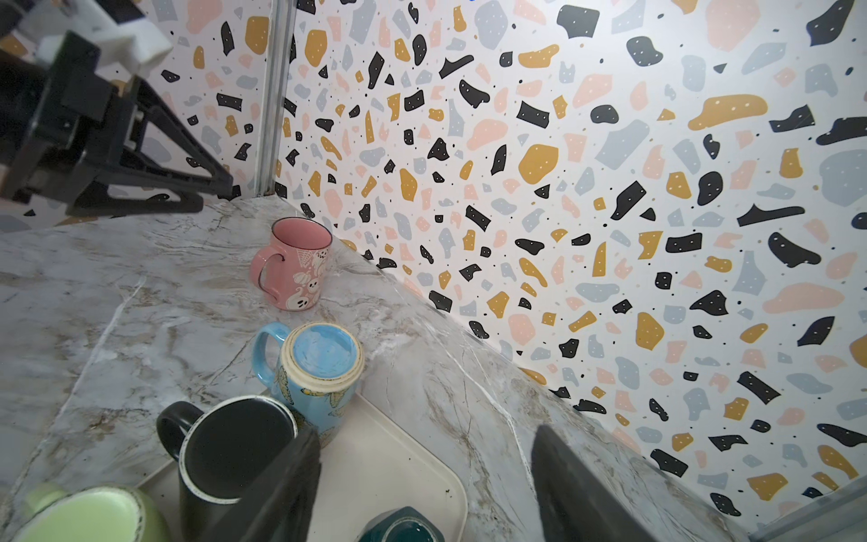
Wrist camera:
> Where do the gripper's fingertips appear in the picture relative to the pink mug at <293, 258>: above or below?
Below.
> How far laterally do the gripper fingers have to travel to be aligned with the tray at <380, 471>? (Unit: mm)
Left by 51 mm.
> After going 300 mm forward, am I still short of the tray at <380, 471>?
No.
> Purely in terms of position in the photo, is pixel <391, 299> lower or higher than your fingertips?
Higher.
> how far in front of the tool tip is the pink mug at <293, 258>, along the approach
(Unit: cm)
About 33.7 cm.
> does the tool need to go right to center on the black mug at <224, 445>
No.
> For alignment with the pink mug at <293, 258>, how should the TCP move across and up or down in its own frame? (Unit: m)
Left by 0.186 m, then down by 0.097 m.
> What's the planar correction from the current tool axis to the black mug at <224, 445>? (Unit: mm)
Left by 154 mm, then down by 132 mm.
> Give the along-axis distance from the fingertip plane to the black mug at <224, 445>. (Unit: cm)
About 9.2 cm.
